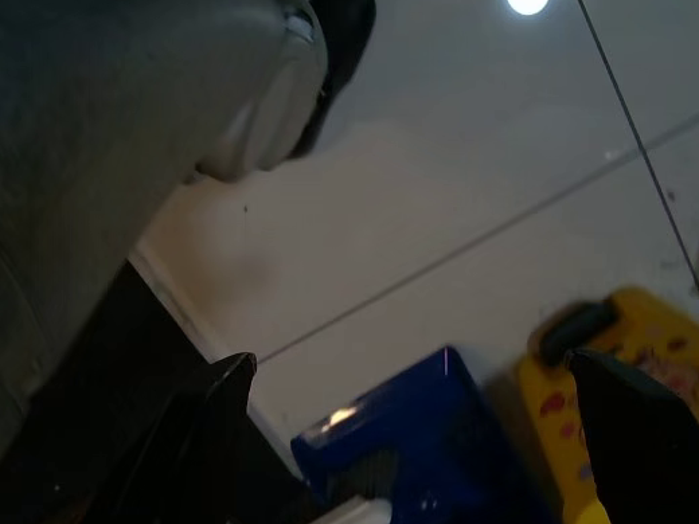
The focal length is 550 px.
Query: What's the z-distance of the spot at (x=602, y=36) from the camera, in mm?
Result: 587 mm
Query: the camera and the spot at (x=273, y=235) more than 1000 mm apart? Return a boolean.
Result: false
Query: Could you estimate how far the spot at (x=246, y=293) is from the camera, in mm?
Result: 689 mm
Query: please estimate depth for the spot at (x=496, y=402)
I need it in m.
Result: 0.712 m
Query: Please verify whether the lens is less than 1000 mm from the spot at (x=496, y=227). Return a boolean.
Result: true
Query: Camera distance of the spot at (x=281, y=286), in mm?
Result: 685 mm
